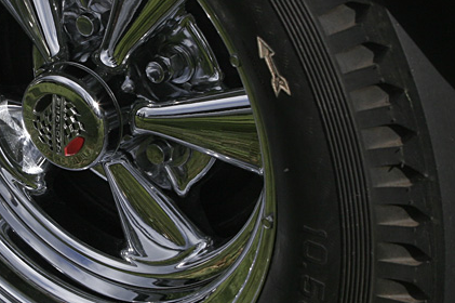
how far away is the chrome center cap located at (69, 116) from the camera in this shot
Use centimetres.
Approx. 125.7 cm.
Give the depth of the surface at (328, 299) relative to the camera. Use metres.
Approx. 1.050 m.
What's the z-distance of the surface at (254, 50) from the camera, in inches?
Approx. 40.4 in.
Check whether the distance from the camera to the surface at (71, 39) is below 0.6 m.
No.
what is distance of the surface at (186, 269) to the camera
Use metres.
Approx. 1.286 m.
